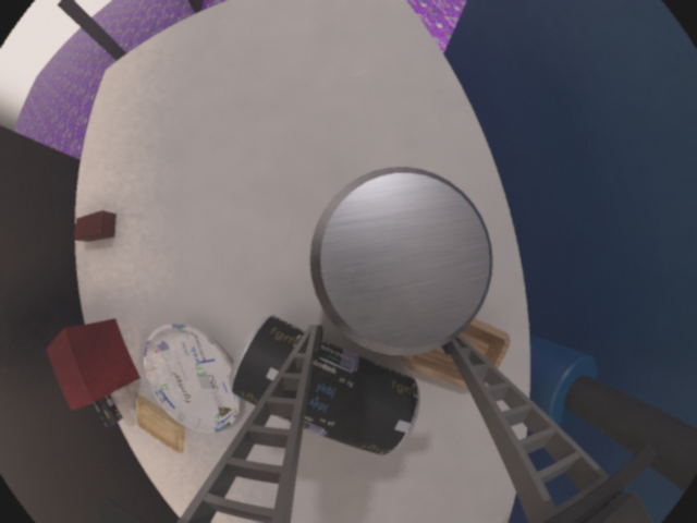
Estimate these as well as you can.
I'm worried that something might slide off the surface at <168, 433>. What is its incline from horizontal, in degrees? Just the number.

1

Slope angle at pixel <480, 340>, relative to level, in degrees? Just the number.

0

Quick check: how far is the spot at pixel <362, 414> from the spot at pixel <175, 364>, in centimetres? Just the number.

18.7

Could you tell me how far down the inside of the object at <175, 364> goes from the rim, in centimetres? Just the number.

1.8

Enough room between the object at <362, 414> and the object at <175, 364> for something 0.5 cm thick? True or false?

True.

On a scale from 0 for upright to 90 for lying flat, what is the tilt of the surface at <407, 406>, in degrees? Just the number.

49

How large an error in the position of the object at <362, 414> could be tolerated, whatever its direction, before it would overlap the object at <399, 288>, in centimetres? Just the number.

3.1

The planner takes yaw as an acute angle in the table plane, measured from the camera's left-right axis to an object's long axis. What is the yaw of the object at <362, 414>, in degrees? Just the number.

25

